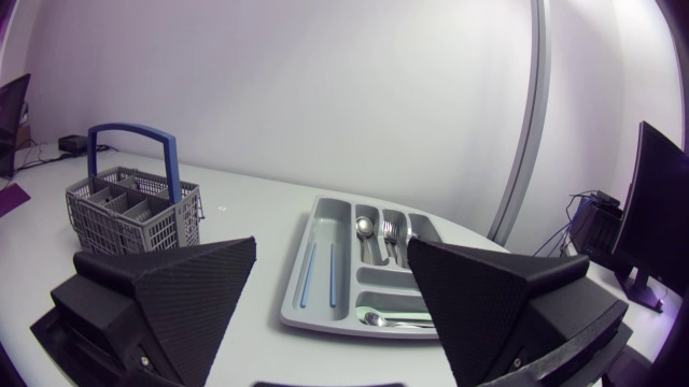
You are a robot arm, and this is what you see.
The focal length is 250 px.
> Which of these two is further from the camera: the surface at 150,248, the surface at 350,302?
the surface at 350,302
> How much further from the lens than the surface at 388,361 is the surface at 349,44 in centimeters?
44.5 centimeters
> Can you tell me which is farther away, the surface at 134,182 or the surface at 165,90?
the surface at 165,90
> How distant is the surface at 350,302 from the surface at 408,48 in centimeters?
73.6 centimeters
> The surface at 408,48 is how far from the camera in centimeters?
68.1 centimeters
